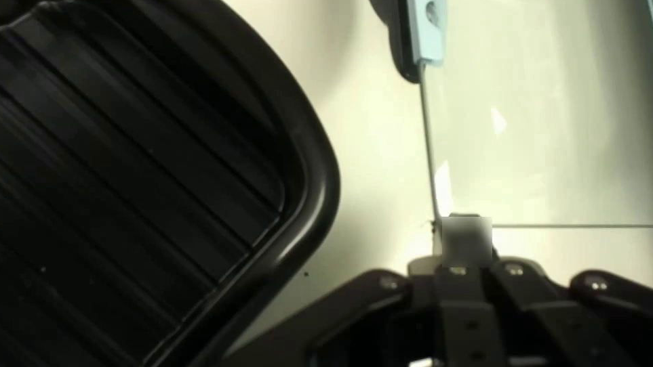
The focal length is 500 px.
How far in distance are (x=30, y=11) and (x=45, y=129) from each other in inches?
1.83

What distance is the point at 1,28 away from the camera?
0.189m

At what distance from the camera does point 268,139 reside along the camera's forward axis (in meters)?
0.187

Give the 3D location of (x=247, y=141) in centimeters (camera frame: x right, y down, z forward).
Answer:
(-3.1, -1.7, 19.8)

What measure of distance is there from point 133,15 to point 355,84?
9.0cm

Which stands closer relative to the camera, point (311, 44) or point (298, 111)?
point (298, 111)

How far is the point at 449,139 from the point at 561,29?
9.5 centimetres

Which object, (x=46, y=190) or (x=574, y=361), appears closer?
(x=574, y=361)

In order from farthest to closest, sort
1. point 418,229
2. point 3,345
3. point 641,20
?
point 641,20
point 418,229
point 3,345

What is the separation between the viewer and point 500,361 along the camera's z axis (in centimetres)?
8.5

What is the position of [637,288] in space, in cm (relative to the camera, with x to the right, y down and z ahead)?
(7.3, 2.5, 11.2)

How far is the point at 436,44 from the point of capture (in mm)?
155

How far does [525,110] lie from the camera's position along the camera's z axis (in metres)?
0.234

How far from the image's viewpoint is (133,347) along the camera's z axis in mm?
172

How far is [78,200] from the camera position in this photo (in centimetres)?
18.0

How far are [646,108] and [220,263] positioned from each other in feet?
0.741

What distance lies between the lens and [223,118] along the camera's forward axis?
0.652 ft

